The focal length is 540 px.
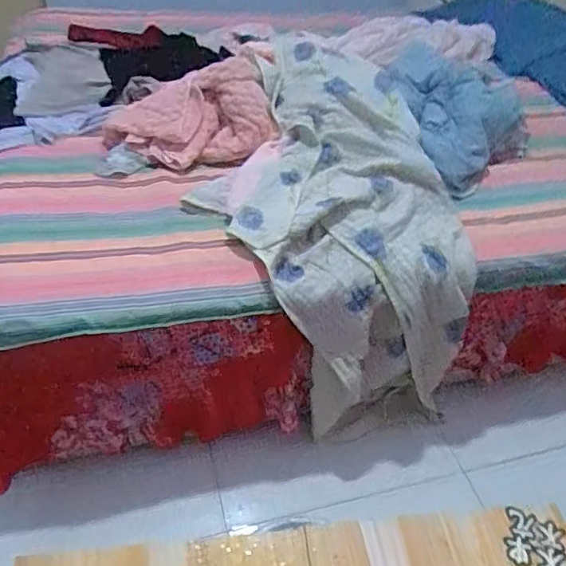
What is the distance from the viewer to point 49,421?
1.150 m

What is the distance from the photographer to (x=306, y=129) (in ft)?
4.354

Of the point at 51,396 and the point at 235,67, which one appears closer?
the point at 51,396

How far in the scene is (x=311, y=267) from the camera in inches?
44.41

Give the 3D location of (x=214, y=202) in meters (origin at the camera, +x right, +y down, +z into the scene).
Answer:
(-0.156, -0.186, 1.249)

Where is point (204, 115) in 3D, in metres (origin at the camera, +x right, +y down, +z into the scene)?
(-0.196, -0.418, 1.357)

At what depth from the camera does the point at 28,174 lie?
1.267 m

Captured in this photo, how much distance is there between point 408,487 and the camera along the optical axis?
133.1 cm

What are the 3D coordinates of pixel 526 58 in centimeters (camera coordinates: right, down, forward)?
(92.2, -84.9, 206.1)

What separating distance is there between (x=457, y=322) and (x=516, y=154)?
1.938ft

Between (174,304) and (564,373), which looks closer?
(174,304)

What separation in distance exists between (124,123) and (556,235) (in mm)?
1097

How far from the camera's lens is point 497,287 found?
1.245 metres

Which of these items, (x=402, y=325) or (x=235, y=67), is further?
(x=235, y=67)

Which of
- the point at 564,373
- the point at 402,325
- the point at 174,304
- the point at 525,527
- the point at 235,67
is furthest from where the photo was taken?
the point at 564,373

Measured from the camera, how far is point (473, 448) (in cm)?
139.6

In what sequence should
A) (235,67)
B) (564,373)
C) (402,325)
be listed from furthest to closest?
(564,373) → (235,67) → (402,325)

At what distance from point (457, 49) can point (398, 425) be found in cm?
143.7

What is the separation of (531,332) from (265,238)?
75.1 centimetres

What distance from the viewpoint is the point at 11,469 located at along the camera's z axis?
1179 mm

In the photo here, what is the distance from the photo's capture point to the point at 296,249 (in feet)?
3.737

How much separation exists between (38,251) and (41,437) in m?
0.404

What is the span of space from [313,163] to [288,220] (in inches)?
7.74
